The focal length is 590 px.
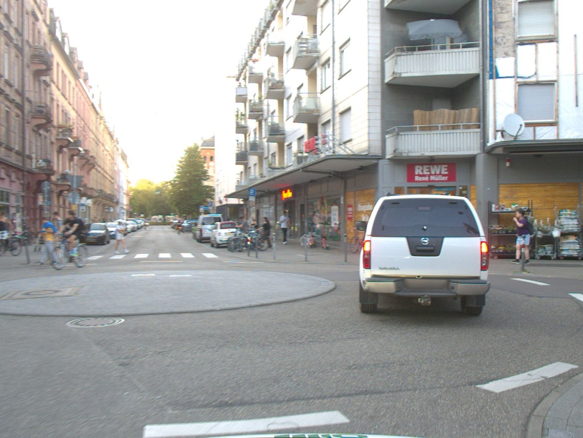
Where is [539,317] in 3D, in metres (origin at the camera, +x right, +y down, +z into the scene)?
(3.65, 1.37, 8.67)

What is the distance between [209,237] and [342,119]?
64.2 feet

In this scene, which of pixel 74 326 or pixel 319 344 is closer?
pixel 319 344

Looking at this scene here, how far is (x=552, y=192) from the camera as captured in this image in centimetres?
2022

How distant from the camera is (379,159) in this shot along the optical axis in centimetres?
2245

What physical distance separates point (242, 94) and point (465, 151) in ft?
112

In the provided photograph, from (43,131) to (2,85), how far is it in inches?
418

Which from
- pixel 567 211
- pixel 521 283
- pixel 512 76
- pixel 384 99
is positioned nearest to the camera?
pixel 521 283

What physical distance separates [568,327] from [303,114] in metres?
22.4

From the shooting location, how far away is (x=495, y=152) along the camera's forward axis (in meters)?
20.5

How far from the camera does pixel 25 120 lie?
119 feet

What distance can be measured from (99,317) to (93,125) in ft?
241

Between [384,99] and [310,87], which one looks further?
[310,87]

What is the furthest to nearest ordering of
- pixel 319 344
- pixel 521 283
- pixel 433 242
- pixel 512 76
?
pixel 512 76 → pixel 521 283 → pixel 433 242 → pixel 319 344

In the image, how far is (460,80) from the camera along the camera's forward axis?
22.0m

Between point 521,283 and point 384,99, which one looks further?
point 384,99

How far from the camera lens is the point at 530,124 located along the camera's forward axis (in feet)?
67.0

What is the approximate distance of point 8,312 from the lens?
9.16 meters

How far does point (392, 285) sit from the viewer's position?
26.2 ft

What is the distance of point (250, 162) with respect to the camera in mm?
51472

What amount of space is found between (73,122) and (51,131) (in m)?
12.3

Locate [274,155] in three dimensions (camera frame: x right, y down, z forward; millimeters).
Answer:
(-1234, -4257, 41601)

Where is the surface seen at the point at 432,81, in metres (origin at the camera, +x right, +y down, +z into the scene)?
(5.31, -4.93, 22.15)
